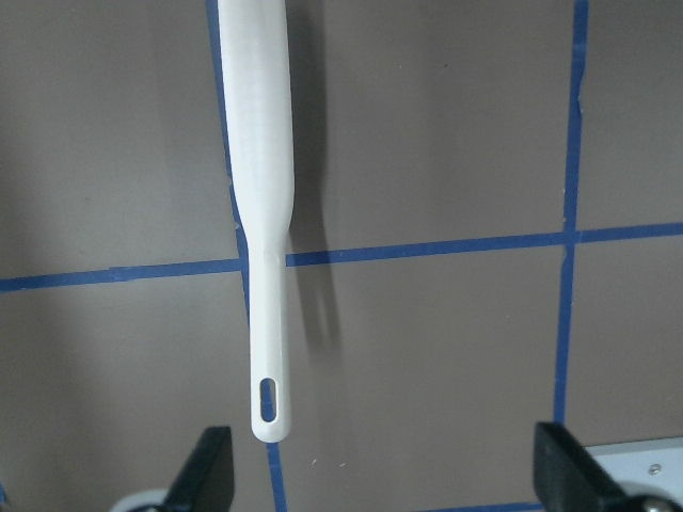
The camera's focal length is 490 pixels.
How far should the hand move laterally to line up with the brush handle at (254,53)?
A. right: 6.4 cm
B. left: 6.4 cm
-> B. left: 6.4 cm
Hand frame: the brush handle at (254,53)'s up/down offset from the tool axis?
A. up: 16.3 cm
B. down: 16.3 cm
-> A. up: 16.3 cm
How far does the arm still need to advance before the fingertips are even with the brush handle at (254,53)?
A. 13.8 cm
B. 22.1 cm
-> A. 13.8 cm
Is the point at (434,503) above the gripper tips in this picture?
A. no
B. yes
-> A. no
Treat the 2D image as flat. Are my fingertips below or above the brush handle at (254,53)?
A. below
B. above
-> A. below
